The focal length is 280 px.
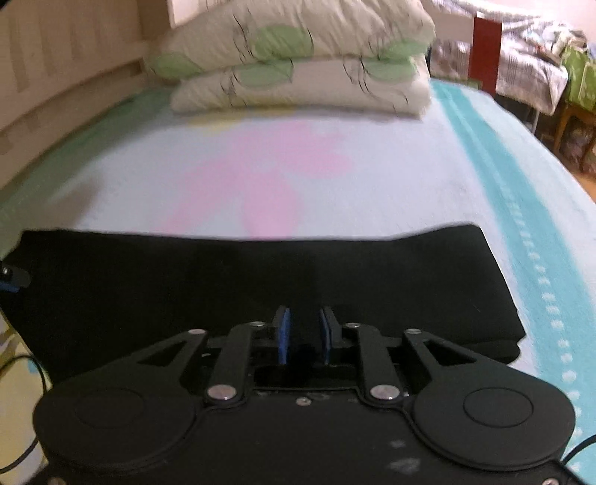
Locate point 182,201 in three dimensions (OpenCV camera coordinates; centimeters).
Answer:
(-15.5, -5.9, 32.2)

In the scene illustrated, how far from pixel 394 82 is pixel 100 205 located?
0.56 metres

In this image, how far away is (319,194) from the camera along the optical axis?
308 millimetres

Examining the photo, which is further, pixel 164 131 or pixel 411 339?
pixel 164 131

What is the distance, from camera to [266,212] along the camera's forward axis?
29.1 cm

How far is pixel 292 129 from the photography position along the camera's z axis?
1.519 feet

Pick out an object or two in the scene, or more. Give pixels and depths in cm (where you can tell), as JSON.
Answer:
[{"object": "bed sheet", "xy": [261, 179], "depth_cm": 34.2}, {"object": "black pants", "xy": [261, 284]}, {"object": "cable", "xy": [43, 376]}, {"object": "wooden headboard", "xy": [67, 67]}]

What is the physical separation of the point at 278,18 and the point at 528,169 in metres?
0.53

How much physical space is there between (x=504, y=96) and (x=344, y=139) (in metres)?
1.27

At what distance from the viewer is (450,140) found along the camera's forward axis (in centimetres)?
41.5

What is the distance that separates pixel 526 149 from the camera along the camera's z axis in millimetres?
405

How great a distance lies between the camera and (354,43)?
41.3cm

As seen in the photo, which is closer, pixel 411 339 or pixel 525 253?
pixel 411 339

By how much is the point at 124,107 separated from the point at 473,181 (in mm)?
1124

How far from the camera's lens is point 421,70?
0.46m

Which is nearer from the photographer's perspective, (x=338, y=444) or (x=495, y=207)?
(x=338, y=444)

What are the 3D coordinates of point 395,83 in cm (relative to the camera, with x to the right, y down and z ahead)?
(16.9, -31.1, 44.2)

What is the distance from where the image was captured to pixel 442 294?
172 millimetres
